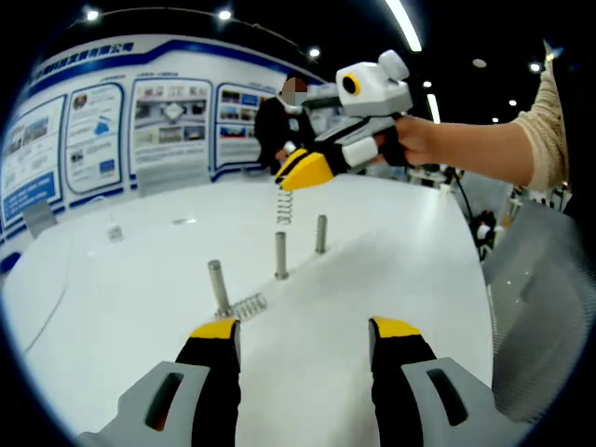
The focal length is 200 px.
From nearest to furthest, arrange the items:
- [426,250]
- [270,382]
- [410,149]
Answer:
[270,382], [410,149], [426,250]

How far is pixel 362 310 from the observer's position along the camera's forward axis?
0.606ft

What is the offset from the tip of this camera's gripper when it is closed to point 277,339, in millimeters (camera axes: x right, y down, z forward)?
(-24, 37, 34)

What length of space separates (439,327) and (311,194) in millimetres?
651

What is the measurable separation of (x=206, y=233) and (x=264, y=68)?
280.2cm

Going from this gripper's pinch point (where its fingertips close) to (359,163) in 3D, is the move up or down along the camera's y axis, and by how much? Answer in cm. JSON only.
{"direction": "up", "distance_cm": 12.0}

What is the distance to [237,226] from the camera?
1.293ft

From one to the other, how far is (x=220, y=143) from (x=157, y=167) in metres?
1.43

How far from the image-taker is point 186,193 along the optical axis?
760 mm

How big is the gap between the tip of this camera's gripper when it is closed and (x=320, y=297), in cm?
9.3

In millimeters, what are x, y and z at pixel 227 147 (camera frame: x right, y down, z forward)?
(-877, -962, 2104)

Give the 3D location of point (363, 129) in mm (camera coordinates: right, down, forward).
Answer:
(62, -98, 173)

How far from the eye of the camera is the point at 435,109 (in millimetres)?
2767

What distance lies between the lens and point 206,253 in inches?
11.09

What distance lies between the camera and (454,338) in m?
0.13

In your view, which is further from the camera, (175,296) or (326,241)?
(326,241)

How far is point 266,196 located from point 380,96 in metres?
0.58

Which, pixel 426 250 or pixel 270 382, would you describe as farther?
pixel 426 250

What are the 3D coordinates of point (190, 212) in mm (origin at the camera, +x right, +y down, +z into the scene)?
(-305, -43, 483)

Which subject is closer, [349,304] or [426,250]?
[349,304]

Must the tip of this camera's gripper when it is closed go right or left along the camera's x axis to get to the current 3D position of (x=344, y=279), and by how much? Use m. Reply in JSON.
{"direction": "right", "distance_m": 0.050}

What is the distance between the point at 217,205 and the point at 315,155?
0.47m

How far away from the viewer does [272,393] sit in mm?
101

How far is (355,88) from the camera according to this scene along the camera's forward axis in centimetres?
16.6

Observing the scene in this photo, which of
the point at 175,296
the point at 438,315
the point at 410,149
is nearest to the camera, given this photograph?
the point at 438,315

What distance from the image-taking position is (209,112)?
69.70 inches

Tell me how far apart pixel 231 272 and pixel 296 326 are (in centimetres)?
12.0
